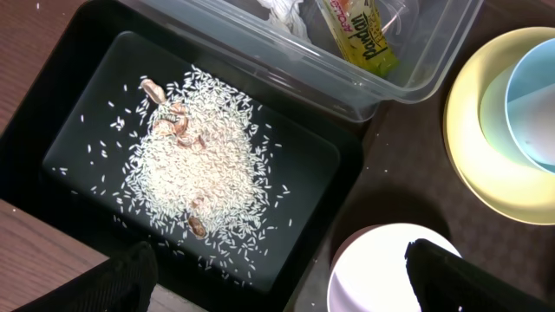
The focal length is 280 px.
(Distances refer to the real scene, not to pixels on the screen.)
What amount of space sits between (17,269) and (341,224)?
12.09 inches

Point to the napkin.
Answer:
[282,13]

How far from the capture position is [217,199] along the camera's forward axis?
0.868 ft

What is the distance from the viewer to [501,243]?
27.5 cm

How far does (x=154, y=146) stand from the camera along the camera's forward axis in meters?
0.264

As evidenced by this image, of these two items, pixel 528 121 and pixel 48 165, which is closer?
pixel 528 121

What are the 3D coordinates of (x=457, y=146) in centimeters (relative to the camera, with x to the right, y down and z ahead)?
(17.2, -1.0, 27.0)

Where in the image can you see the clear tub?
(408, 78)

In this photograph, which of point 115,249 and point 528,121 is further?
point 115,249

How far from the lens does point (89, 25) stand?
0.797 feet

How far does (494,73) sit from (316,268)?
25.7cm

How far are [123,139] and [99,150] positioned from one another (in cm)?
2.5

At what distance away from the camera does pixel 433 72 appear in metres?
0.176

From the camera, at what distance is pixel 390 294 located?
0.268 meters

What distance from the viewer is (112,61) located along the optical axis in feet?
0.876

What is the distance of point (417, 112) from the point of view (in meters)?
0.276

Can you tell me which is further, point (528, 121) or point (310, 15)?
point (310, 15)

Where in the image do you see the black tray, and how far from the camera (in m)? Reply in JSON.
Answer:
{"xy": [78, 95], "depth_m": 0.263}

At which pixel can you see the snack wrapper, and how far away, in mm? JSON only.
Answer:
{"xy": [364, 31], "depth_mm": 253}

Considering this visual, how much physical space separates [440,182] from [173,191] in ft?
0.846

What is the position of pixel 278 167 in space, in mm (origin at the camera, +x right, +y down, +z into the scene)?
(-1, 11, 268)
